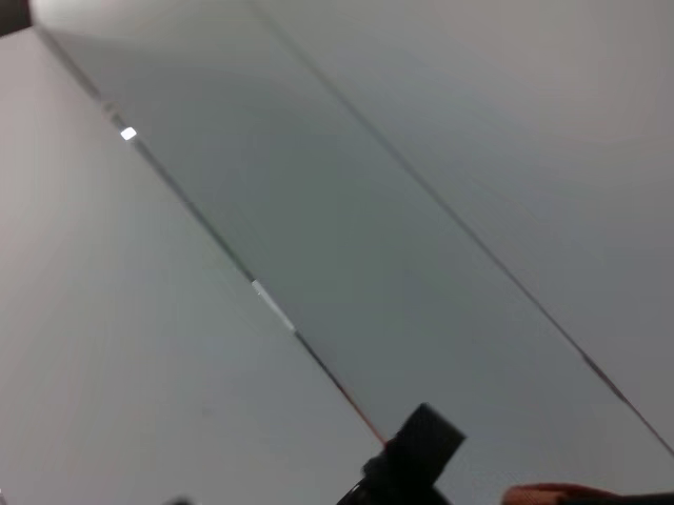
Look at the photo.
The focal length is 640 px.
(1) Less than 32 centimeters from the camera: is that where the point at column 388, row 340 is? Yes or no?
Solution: No
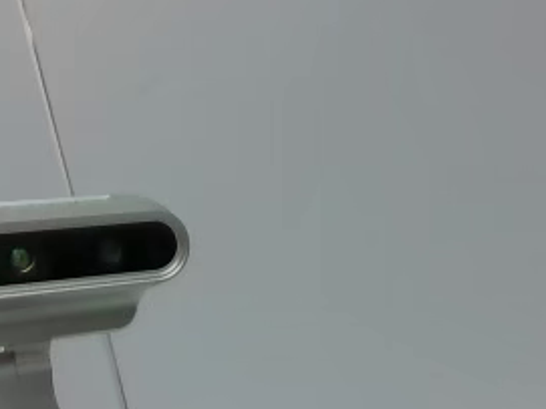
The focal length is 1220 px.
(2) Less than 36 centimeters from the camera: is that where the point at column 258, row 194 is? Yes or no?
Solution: No
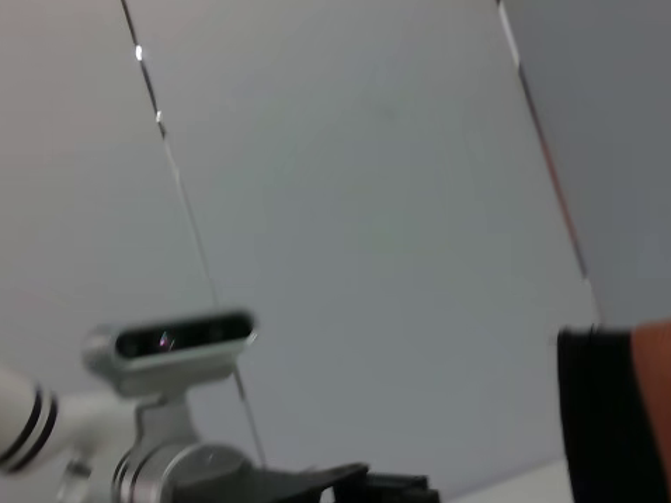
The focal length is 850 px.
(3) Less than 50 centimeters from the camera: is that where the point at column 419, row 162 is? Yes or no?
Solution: No
